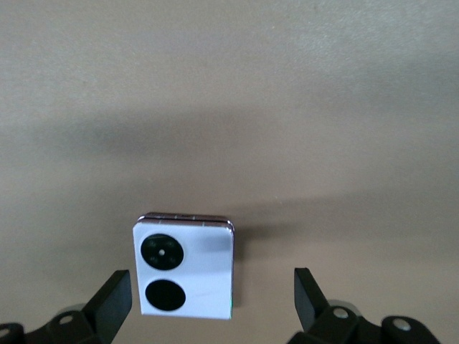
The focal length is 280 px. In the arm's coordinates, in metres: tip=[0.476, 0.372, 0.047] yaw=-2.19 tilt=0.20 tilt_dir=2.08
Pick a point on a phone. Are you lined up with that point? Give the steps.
Phone: at (183, 251)
Where the gripper would land: (219, 244)
Gap right in the picture ≈ -0.026 m
Gap up in the picture ≈ -0.006 m
Picture right, in the arm's axes = (cos(yaw), sin(yaw)) = (cos(-2.19), sin(-2.19)) = (-0.580, -0.814)
Picture up, in the arm's axes = (-sin(yaw), cos(yaw)) = (0.814, -0.580)
Move = gap right * picture right + gap up * picture up = -0.026 * (-0.580, -0.814) + (-0.006) * (0.814, -0.580) = (0.010, 0.025) m
Target = tip + move = (0.476, 0.372) + (0.010, 0.025) = (0.486, 0.397) m
Length of the move = sqrt(0.010^2 + 0.025^2) = 0.027 m
Lined up (within 0.02 m)? 0.027 >= 0.02, so no
